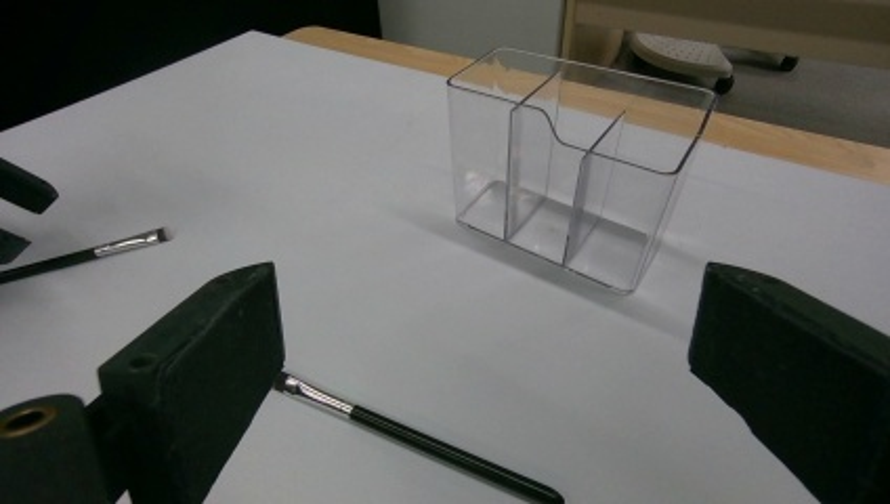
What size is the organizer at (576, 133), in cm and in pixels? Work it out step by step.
Real span: about 12.8 cm
Edge pixels: (449, 105), (677, 197)
Span in pixels = sqrt((677 - 449)^2 + (197 - 105)^2) = 246 px
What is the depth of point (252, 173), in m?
0.380
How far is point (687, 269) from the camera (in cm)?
27.5
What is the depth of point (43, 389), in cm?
24.1
